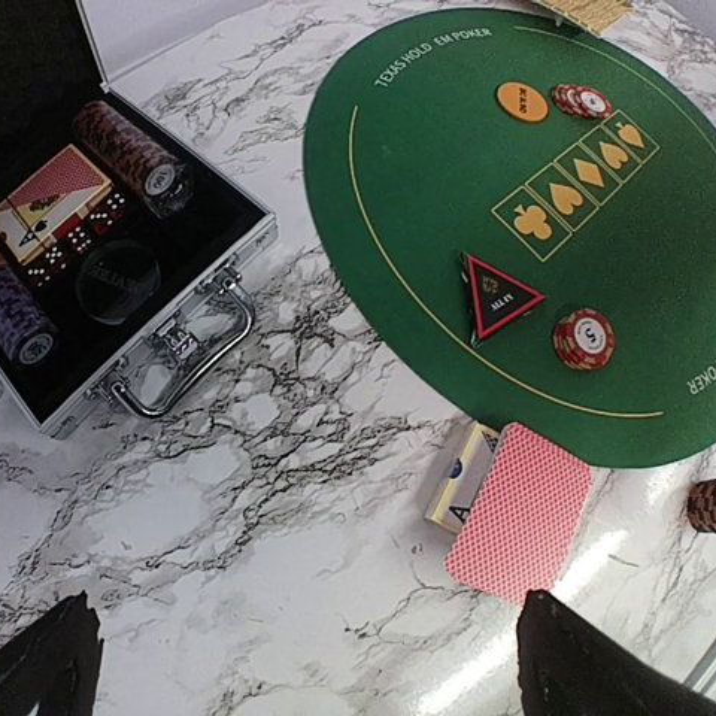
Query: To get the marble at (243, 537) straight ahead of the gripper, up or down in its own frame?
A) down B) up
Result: A
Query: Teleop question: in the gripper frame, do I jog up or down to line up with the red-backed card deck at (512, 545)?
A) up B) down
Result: B
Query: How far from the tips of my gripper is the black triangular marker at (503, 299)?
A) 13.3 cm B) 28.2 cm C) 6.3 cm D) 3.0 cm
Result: B
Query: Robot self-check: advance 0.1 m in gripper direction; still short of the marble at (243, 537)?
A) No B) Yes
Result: B
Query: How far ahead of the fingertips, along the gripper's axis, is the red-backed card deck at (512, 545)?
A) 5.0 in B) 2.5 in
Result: A
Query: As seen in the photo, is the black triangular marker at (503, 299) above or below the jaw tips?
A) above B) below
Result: A
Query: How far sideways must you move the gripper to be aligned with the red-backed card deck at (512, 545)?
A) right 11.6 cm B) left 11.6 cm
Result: A
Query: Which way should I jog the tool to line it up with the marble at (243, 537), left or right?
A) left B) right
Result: A
